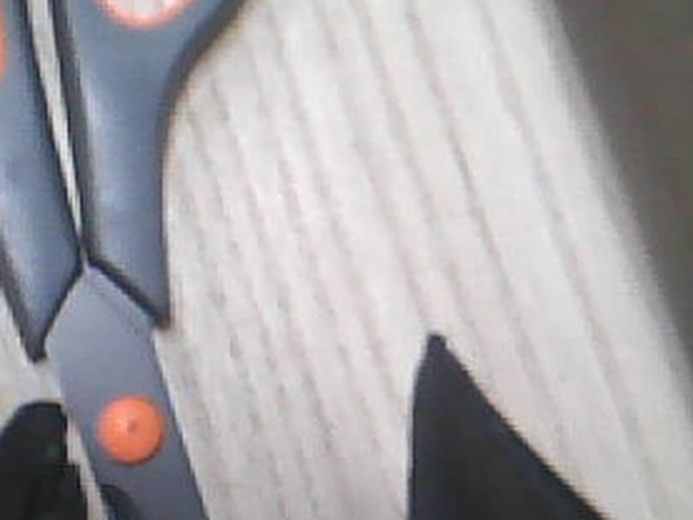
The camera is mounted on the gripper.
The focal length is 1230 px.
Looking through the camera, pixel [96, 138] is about 0.189 m away.
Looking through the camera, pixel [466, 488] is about 0.097 m away.
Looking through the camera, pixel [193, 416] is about 0.194 m away.
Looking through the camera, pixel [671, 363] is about 0.225 m away.
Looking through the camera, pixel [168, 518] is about 0.185 m away.
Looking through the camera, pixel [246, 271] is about 0.203 m away.
